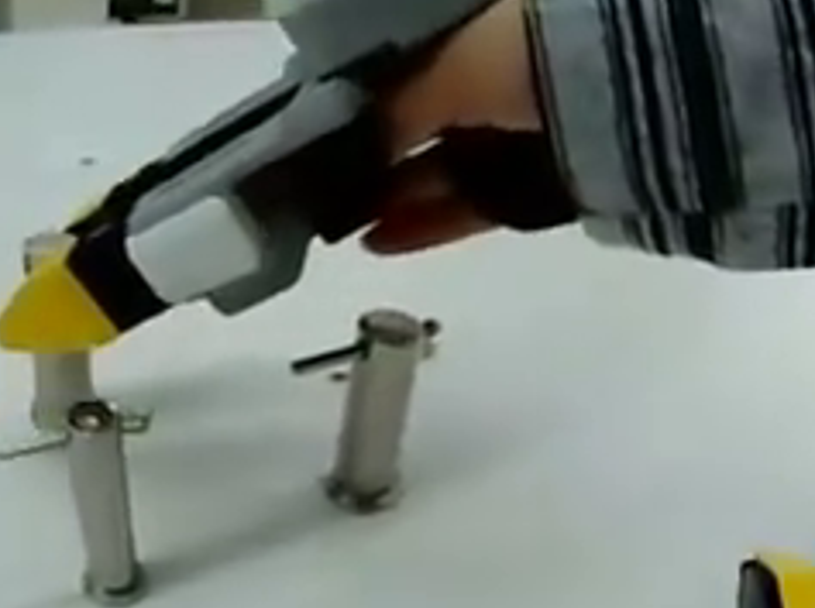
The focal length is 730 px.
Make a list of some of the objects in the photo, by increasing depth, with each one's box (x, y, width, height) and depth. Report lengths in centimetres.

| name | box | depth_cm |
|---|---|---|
| metal cylinder | [65, 398, 79, 210] | 16.0 |
| metal cylinder | [323, 309, 103, 203] | 22.1 |
| metal cylinder | [24, 230, 72, 203] | 23.0 |

